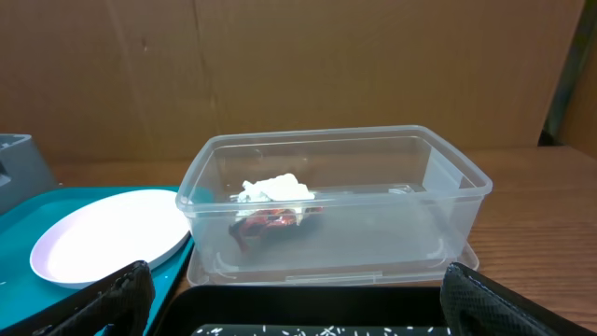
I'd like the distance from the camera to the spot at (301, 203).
278 millimeters.
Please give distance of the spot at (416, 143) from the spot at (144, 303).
415 millimeters.
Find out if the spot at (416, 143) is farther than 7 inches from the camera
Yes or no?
Yes.
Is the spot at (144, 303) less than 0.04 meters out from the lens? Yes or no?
No.
